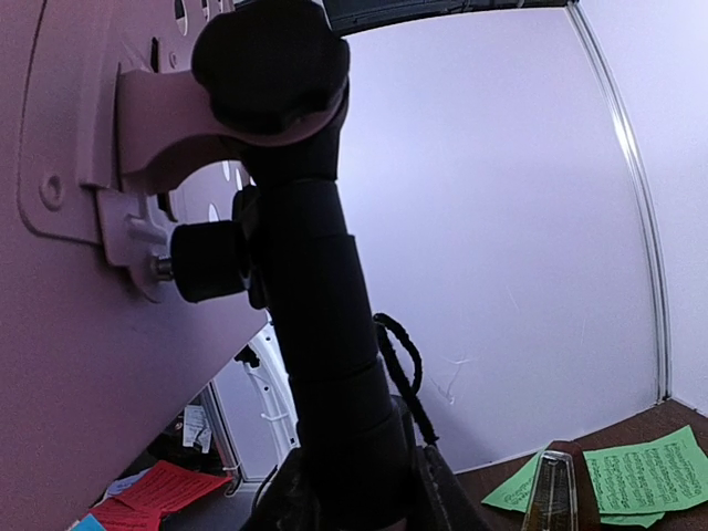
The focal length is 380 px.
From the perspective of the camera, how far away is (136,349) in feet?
0.274

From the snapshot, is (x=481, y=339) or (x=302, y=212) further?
(x=481, y=339)

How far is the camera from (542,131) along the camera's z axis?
67.4 cm

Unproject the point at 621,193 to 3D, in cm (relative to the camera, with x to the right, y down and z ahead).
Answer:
(55.8, -14.8, 65.8)

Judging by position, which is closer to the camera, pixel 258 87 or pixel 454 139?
pixel 258 87

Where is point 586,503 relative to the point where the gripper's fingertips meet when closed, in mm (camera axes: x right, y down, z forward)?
(256, 218, 217)

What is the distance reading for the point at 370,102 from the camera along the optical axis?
0.708 m

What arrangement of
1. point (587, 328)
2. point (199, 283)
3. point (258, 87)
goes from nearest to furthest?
point (258, 87) < point (199, 283) < point (587, 328)

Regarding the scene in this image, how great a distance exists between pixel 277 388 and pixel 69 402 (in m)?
0.425

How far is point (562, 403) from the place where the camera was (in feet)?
2.230

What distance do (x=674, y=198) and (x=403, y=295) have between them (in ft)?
1.934

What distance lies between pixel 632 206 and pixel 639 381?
1.290ft

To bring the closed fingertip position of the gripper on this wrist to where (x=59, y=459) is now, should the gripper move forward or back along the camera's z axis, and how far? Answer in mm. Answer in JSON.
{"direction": "back", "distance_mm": 45}

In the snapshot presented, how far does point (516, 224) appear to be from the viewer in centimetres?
68.6

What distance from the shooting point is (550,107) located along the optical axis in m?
0.670

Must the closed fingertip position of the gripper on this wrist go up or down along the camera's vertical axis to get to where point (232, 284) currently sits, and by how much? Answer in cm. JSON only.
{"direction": "up", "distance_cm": 4.9}

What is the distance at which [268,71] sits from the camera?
0.064 meters

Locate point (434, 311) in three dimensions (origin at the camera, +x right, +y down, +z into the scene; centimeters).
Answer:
(14.3, 9.4, 70.6)

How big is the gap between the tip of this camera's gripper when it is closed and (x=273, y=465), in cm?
78.3

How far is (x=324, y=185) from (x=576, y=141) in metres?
0.783

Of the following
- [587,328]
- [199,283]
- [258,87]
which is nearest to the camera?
[258,87]

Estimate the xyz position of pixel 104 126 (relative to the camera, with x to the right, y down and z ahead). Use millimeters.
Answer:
(-61, -32, 71)

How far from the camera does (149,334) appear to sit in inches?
3.59

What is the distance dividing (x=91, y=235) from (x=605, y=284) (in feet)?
2.725

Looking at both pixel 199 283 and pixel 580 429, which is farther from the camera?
pixel 580 429

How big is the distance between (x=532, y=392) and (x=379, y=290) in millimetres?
384

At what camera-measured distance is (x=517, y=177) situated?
2.241 ft
